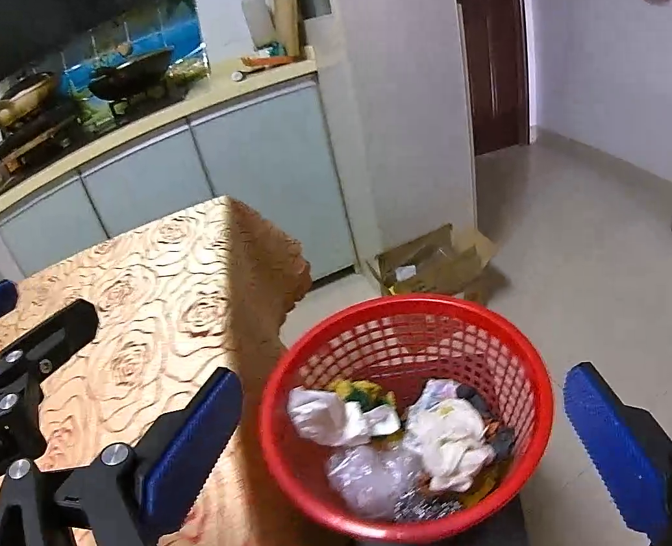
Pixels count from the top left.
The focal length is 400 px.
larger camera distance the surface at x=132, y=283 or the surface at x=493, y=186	The surface at x=493, y=186
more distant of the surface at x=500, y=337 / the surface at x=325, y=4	The surface at x=325, y=4
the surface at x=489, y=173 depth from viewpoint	188.7 cm
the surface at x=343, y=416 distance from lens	31.2 cm
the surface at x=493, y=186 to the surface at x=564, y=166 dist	45.8 cm
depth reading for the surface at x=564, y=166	178.8 cm
